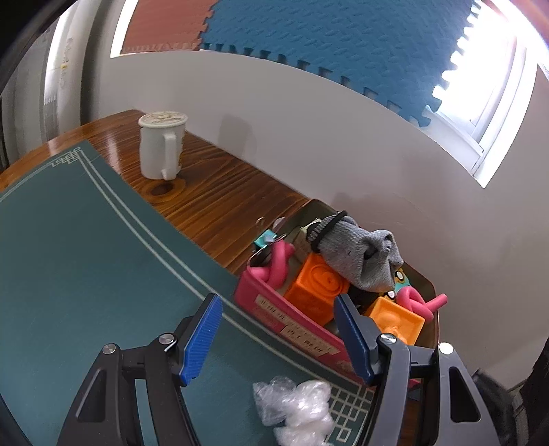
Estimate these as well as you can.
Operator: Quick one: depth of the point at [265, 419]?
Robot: Approx. 13.7 cm.
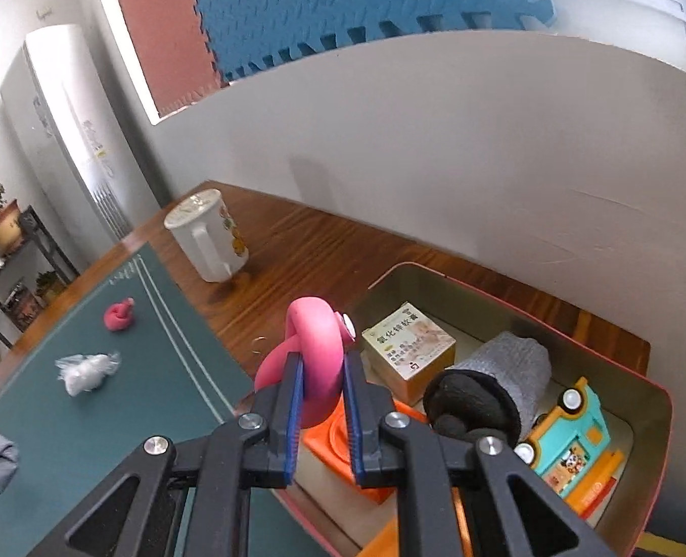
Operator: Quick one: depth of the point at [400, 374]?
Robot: Approx. 18.8 cm.
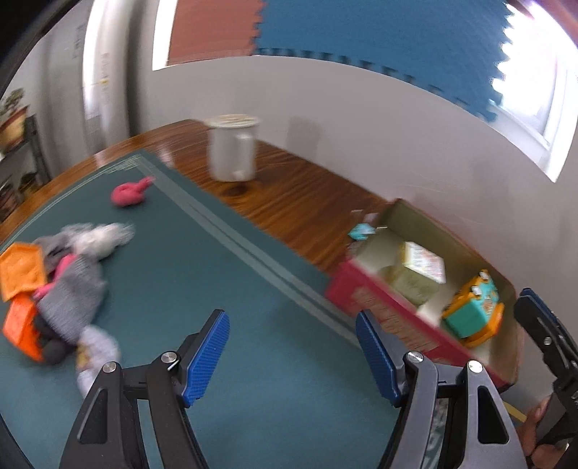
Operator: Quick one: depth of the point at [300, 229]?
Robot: Approx. 28.9 cm.
